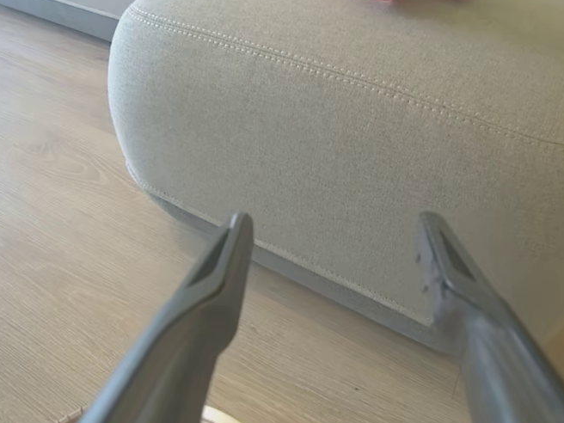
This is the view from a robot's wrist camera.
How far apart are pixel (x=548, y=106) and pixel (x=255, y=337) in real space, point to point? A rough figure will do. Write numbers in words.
Forty-two centimetres
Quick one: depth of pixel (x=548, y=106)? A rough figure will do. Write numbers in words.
Thirty centimetres
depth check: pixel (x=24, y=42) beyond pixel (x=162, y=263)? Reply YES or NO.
YES
